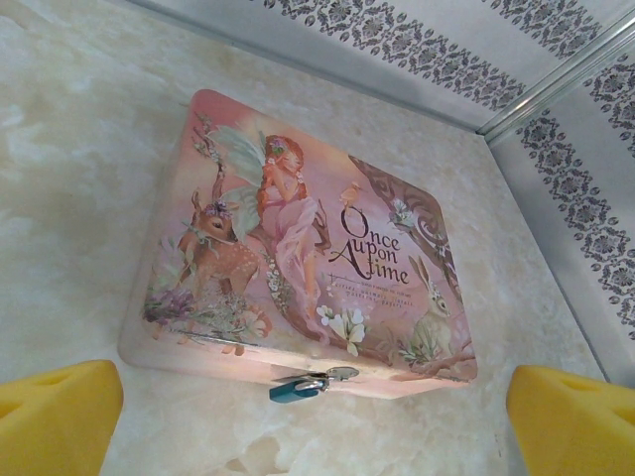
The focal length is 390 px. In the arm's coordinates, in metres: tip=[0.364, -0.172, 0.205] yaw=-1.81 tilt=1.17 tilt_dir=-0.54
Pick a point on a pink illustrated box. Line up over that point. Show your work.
Pink illustrated box: pixel (294, 260)
Where the gripper would land: (126, 457)
Gap right in the picture ≈ 0.053 m
Gap up in the picture ≈ 0.107 m
Picture right, in the arm's axes = (cos(yaw), sin(yaw)) = (cos(-1.81), sin(-1.81)) = (-0.237, -0.972)
Picture up, in the arm's axes = (-sin(yaw), cos(yaw)) = (0.972, -0.237)
Move = gap right × picture right + gap up × picture up = 0.053 × (-0.237, -0.972) + 0.107 × (0.972, -0.237) = (0.091, -0.077) m
New position = tip + move = (0.364, -0.172) + (0.091, -0.077) = (0.455, -0.249) m
Distance to move = √(0.091² + (-0.077)²) = 0.119 m
Lined up before the move (within 0.02 m)? 0.119 ≥ 0.02, so no
